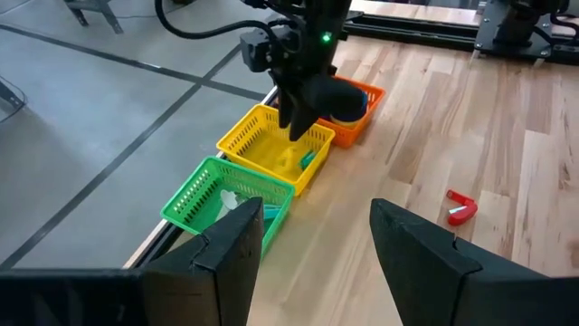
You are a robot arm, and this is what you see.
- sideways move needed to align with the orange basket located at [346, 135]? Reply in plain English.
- 0.076m right, approximately.
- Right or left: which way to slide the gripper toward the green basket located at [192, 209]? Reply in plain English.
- Left, I think.
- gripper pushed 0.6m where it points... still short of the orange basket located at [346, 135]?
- nope
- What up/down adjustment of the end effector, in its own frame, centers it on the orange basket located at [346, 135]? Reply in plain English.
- It's 0.058m down in the gripper's frame.
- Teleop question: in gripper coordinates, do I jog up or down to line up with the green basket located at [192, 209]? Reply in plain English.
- The gripper should go down.
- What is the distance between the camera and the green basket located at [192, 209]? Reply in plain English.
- I'd say 0.430m.
